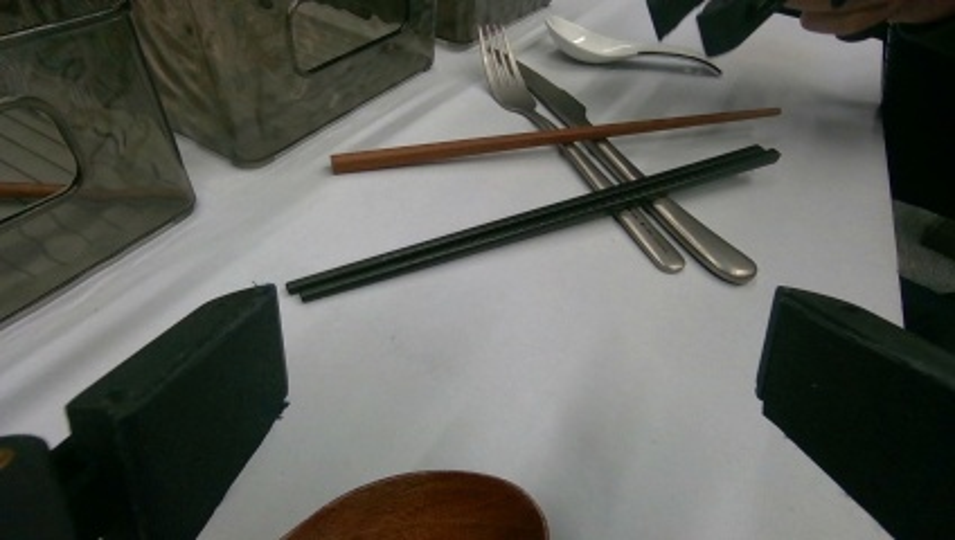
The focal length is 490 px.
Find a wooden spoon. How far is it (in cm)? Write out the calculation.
Location: (429, 505)
Endpoints: (327, 505), (534, 505)
Size in the image = 534 - 327 = 207 px
Actual size: about 5.0 cm
Distance from the camera = focal length * actual size / size in the image = 490 * 5.0 / 207 = 11.8 cm
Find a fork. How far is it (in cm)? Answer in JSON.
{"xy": [512, 95], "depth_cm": 28.1}
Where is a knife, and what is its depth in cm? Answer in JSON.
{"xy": [710, 250], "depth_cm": 20.5}
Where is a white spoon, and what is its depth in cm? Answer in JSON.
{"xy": [584, 46], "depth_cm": 32.3}
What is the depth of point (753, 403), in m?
0.16
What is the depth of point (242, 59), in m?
0.19
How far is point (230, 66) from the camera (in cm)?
18.6
